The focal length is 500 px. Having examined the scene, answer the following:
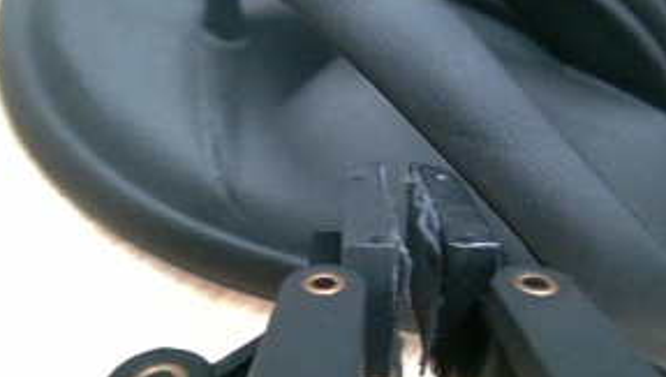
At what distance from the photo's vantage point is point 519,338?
0.209ft

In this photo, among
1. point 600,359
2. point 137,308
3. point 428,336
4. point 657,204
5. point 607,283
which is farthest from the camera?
point 657,204

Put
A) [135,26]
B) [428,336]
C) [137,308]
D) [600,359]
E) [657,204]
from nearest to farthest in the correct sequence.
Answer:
[600,359] < [428,336] < [137,308] < [135,26] < [657,204]

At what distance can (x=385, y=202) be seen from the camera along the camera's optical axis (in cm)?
9.2

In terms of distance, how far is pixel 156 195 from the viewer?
133mm

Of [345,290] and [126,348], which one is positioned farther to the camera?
[126,348]

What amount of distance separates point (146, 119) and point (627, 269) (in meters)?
0.12

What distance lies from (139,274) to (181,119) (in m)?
0.04

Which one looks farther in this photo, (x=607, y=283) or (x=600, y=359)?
(x=607, y=283)

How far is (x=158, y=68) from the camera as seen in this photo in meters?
0.15

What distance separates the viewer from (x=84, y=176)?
0.437 ft

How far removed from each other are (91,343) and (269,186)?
5.8 cm

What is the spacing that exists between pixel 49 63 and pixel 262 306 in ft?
0.29

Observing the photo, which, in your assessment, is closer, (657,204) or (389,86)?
(389,86)

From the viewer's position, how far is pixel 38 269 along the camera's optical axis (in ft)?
0.41

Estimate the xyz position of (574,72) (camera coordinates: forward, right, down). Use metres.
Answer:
(0.194, 0.095, -0.045)

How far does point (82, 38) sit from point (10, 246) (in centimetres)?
6.0

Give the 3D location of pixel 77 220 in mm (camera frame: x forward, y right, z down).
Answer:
(132, -67, 9)

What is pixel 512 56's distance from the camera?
189 millimetres

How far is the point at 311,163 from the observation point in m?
0.15

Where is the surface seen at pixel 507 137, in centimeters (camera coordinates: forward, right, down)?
(9.8, 3.4, -1.0)

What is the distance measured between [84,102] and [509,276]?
11.8 centimetres

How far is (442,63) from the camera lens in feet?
0.31
